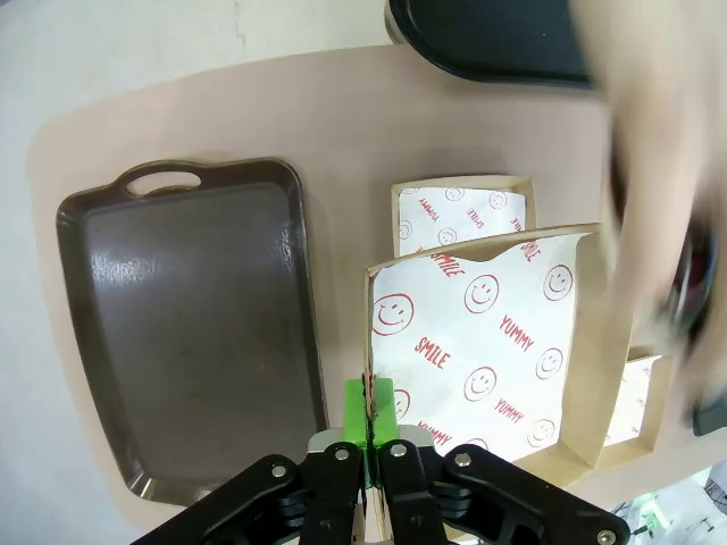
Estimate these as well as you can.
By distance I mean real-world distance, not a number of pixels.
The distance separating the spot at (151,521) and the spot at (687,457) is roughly 801 mm.
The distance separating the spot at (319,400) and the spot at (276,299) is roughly 116 mm.
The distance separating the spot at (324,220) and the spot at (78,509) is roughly 686 mm.
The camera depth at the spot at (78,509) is 529 mm.
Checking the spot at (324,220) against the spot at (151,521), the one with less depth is the spot at (324,220).
